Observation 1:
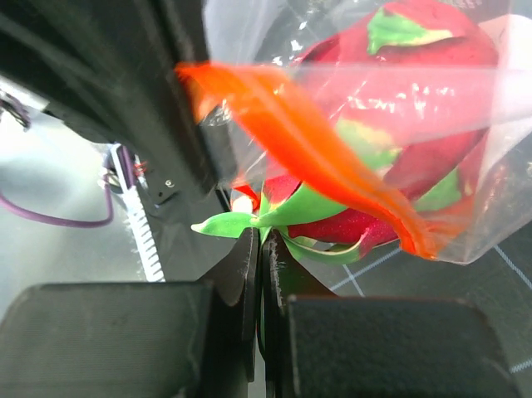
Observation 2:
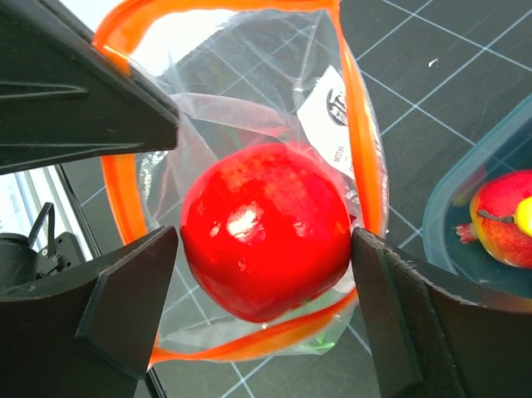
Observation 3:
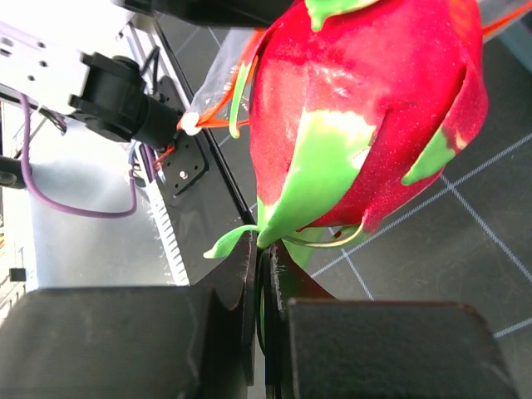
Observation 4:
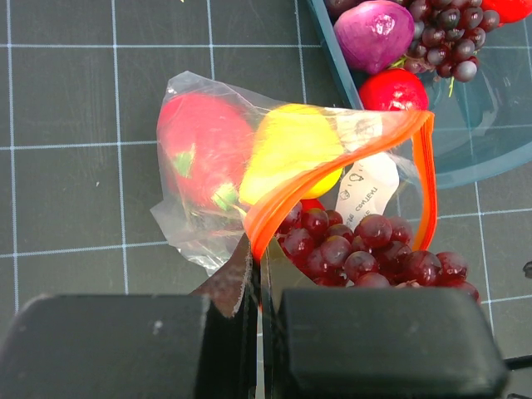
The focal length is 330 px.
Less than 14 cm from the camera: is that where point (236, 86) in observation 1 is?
yes
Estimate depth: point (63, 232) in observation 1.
48.8 cm
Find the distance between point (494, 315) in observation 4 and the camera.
39.8 cm
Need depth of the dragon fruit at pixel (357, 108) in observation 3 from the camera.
9.8 cm
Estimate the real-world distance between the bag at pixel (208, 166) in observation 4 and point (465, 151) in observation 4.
33.0 cm
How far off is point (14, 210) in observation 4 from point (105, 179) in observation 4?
9.2 cm
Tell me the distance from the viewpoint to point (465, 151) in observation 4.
40.7 cm
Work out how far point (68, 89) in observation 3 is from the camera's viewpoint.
33.1 cm
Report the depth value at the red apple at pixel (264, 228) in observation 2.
11.7 cm
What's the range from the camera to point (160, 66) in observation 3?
53.2 cm
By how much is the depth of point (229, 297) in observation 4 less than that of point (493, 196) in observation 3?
17.2 cm
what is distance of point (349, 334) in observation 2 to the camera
29.0 cm
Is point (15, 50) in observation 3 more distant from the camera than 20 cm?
yes
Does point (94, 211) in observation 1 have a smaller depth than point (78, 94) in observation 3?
no
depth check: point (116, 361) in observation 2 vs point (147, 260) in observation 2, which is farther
point (147, 260) in observation 2
